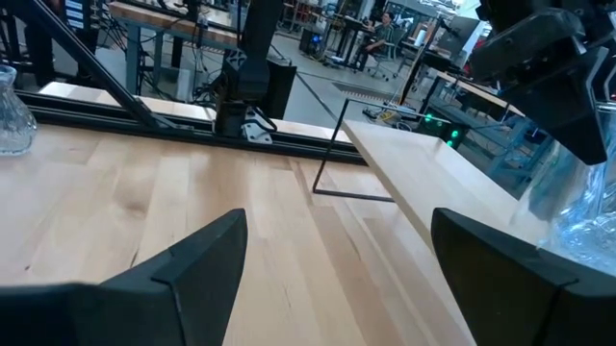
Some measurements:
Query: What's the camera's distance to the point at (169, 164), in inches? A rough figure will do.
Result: About 20 inches
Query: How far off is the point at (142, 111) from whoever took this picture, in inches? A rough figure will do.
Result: About 22 inches
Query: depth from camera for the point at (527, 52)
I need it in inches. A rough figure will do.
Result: About 7 inches
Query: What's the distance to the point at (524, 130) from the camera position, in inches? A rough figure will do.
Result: About 110 inches
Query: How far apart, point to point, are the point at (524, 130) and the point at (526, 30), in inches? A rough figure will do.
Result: About 126 inches
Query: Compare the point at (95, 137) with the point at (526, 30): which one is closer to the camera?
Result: The point at (526, 30)
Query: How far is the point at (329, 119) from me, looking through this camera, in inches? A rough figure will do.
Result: About 135 inches
